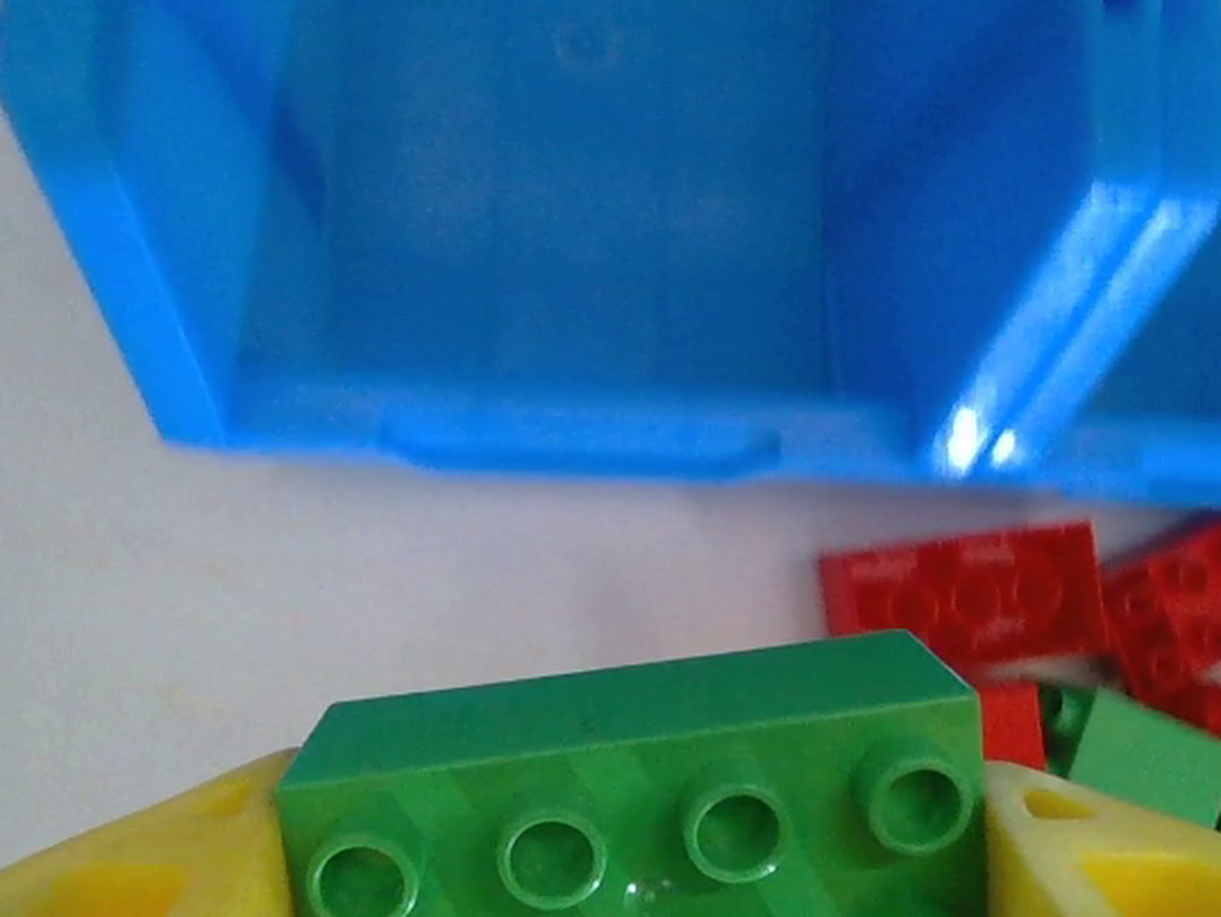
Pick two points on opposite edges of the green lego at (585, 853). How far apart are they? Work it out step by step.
Actual span ~ 6.1 cm
Edges: (291, 880), (980, 817)
Span in pixels = sqrt((980 - 291)**2 + (880 - 817)**2) = 692 px
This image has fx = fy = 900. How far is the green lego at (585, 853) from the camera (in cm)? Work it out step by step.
Distance = focal length * actual span / span in pixels = 900 * 6.1 / 692 = 7.9 cm
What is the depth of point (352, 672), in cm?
21.2
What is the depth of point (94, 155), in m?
0.113
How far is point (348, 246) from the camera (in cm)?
21.6
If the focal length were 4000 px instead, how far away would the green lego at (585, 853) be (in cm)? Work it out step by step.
Distance = focal length * actual span / span in pixels = 4000 * 6.1 / 692 = 35.3 cm
